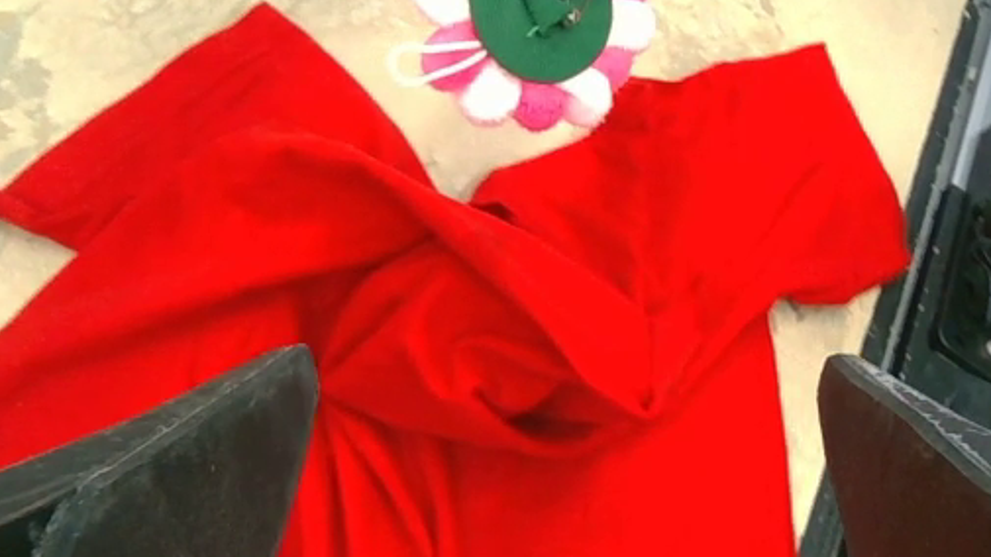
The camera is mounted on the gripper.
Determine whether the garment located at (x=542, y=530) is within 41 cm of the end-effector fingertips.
yes

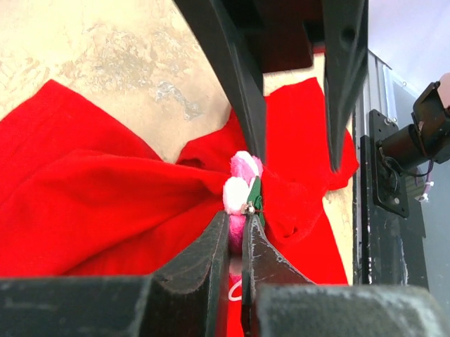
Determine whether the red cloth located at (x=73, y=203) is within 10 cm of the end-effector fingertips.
no

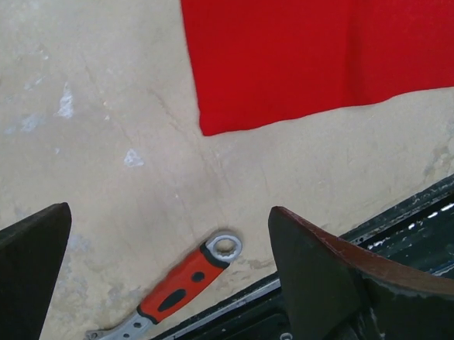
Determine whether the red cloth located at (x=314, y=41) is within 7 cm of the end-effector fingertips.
no

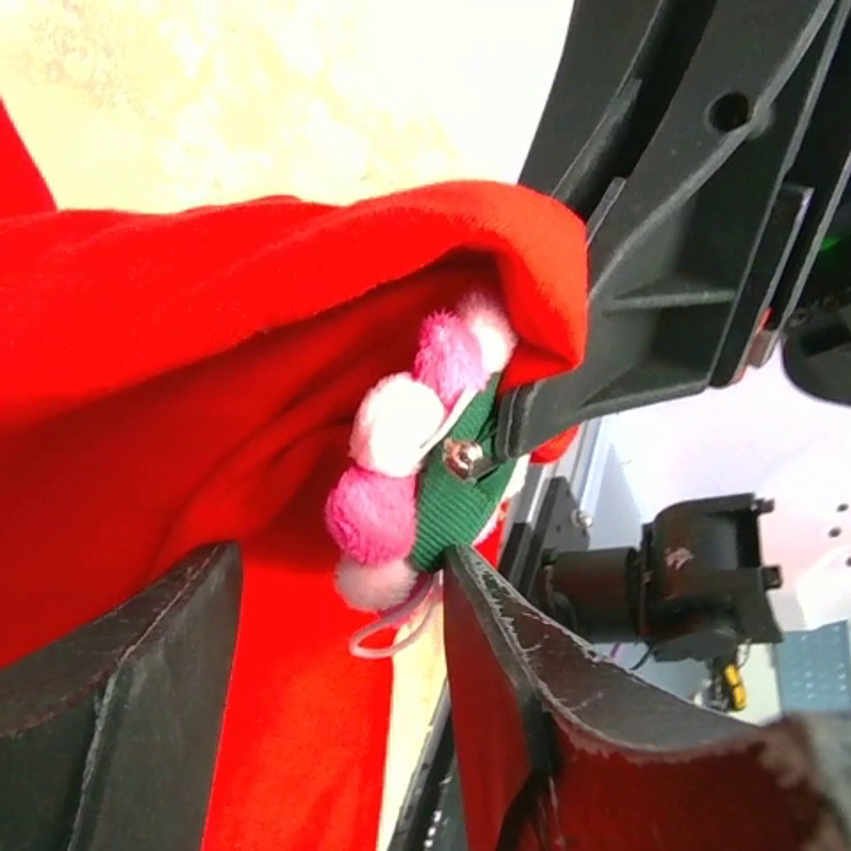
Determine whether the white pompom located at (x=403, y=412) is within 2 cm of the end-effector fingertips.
no

